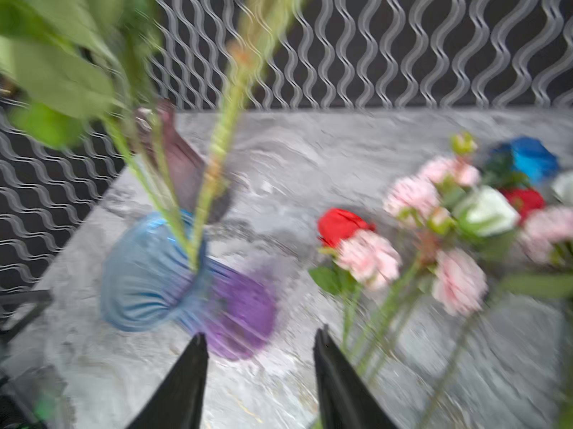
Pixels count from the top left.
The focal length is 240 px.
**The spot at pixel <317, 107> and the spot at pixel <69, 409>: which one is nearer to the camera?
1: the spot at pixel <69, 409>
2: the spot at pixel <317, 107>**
1

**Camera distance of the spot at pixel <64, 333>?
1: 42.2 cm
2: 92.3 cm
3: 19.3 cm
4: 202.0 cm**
1

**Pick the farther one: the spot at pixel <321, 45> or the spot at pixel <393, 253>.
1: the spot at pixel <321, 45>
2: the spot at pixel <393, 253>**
1

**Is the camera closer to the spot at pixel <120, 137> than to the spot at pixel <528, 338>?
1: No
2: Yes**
2

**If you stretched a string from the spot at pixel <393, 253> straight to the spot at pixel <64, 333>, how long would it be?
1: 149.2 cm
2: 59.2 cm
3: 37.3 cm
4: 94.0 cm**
2

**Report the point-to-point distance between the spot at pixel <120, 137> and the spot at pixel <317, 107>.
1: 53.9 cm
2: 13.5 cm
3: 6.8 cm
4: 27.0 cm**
1

